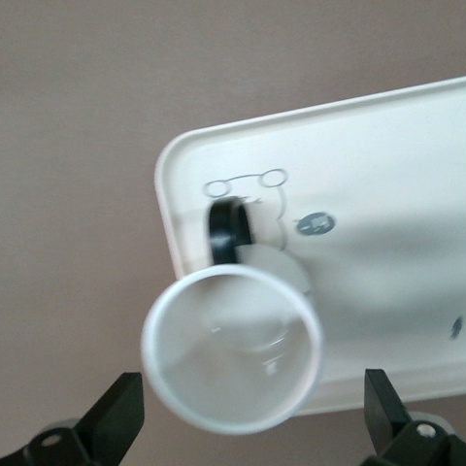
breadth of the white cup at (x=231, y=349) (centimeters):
10.1
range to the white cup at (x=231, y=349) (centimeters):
26.2
